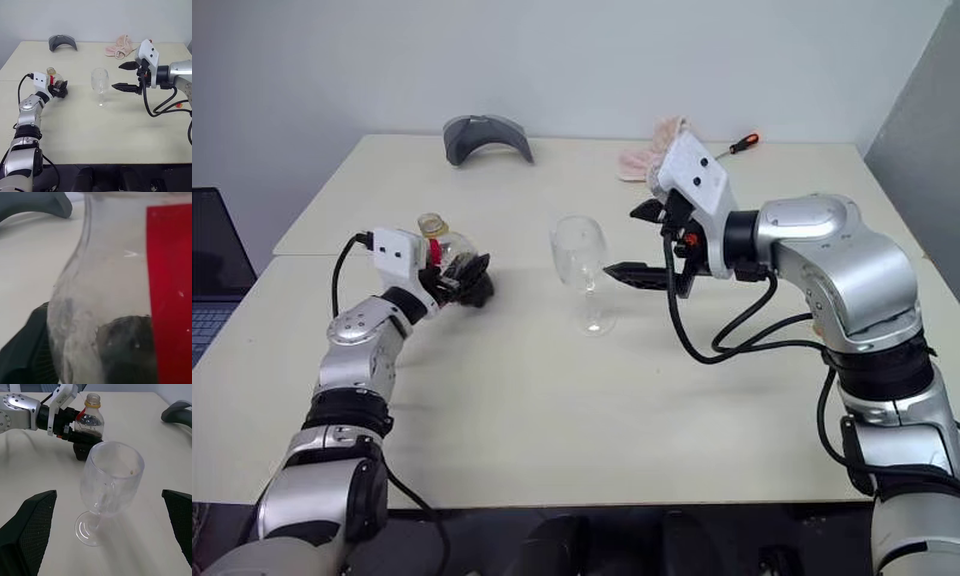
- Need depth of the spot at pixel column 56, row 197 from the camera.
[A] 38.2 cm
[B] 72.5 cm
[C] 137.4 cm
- [A] 38.2 cm
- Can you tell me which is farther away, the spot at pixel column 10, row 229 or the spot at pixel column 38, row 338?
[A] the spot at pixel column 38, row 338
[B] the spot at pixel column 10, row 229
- [B] the spot at pixel column 10, row 229
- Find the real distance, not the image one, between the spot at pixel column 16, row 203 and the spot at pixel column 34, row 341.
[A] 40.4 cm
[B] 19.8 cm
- [A] 40.4 cm
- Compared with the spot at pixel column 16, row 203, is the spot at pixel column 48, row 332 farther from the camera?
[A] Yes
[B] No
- [B] No
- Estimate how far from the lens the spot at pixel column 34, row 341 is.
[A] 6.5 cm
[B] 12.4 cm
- [A] 6.5 cm
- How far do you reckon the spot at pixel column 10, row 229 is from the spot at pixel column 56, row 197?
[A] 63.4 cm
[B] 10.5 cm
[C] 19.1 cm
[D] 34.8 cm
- [B] 10.5 cm
